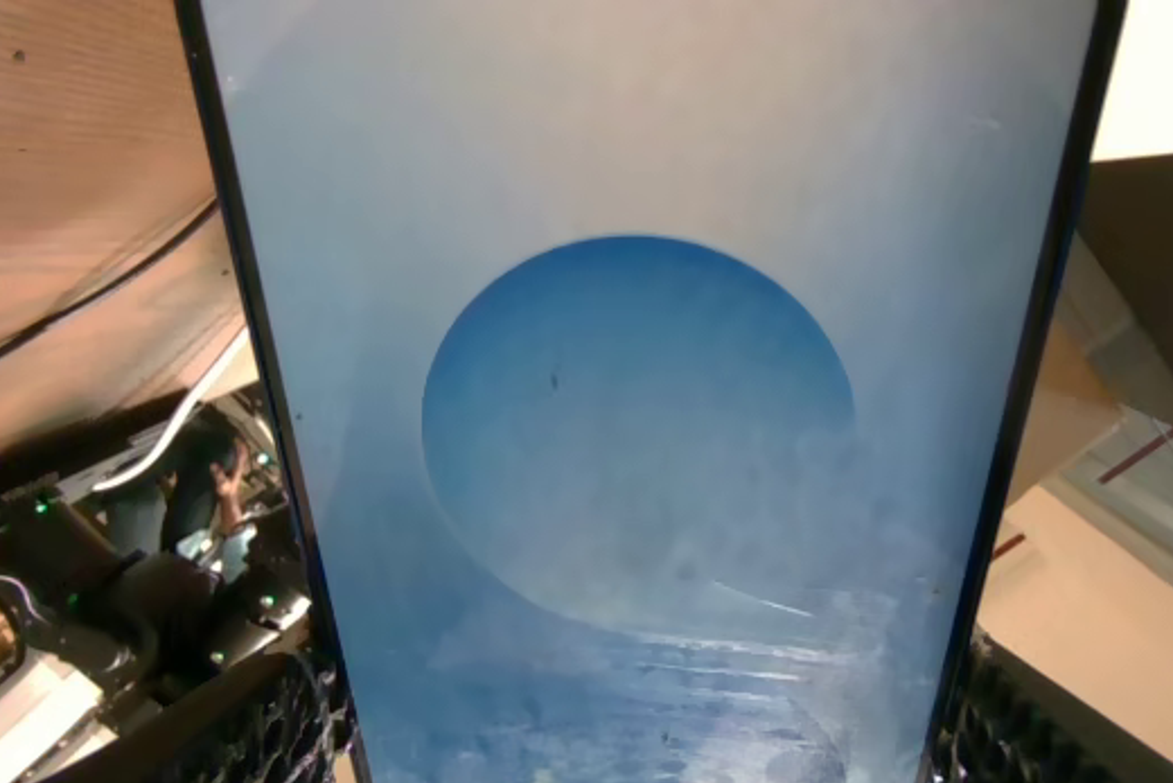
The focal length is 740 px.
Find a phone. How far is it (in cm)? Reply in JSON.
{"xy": [650, 235], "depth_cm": 7.0}
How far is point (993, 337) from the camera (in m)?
0.073
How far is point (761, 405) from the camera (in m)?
0.076
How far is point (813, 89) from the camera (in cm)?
6.4
